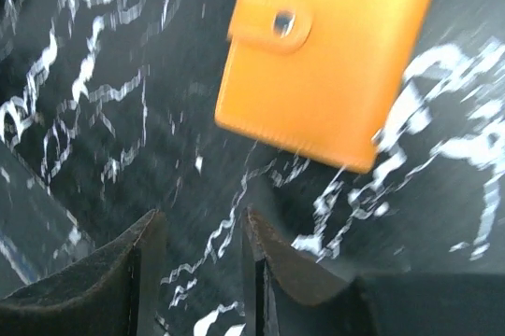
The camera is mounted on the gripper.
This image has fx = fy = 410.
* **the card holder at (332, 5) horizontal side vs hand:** right
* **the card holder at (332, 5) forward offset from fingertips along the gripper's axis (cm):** 7.8
